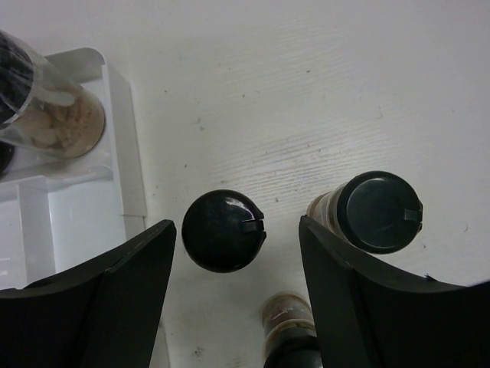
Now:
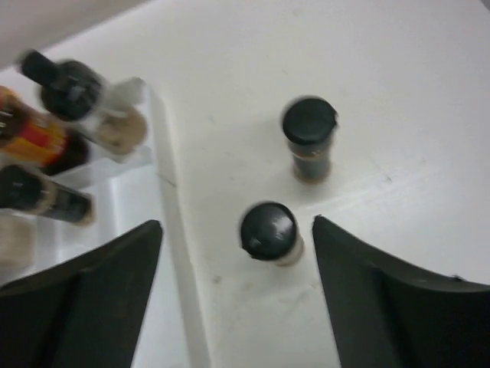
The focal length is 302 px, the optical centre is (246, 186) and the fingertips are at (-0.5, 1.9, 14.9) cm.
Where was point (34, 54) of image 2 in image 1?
out of view
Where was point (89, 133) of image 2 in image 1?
[14, 138]
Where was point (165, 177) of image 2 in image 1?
[133, 213]
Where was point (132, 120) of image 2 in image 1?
[83, 109]
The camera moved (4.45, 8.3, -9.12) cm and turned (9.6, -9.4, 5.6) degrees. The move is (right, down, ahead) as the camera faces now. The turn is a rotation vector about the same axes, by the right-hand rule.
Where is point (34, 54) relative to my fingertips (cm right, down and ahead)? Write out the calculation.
Same point in image 1: out of view, so can't triangulate
Estimated depth ≈ 25.5 cm
Right of the camera ≈ -18.2 cm
Down from the camera ≈ -11.4 cm
From the fingertips = (right, down, depth) - fingertips = (-18.2, -11.4, 25.5) - (-0.5, 1.9, 14.9) = (-17.7, -13.3, 10.6) cm
Between the fingers? no
